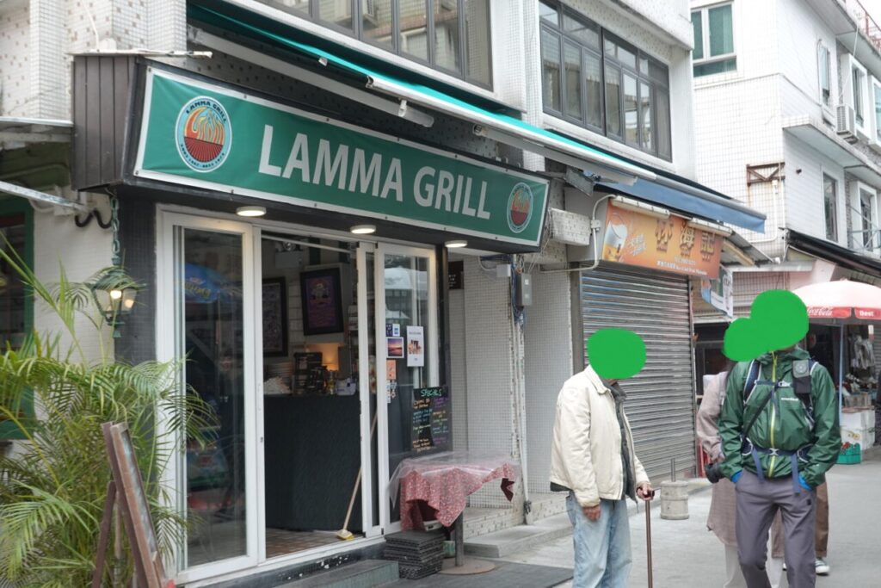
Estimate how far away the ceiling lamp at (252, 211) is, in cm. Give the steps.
Opposite edges: (235, 211), (266, 211)
Physical size ≈ 18.3 cm
Size in pixels = 266 - 235 = 31 px
Focal length ≈ 1050 px
Distance from the camera = focal length * physical size / size in pixels = 1050 * 18.3 / 31 = 619.8 cm
